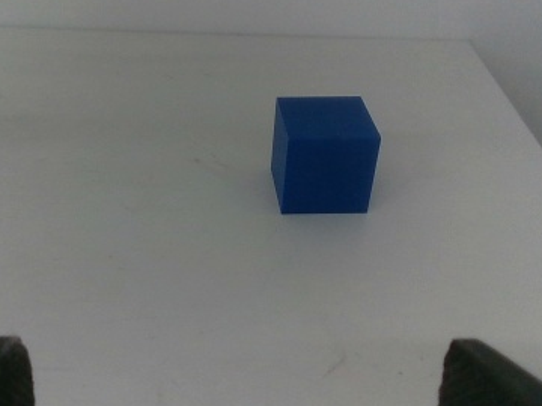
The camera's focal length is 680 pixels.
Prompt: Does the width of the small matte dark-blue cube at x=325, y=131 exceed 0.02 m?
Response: yes

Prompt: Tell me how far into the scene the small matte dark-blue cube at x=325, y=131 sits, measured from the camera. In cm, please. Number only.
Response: 37.5

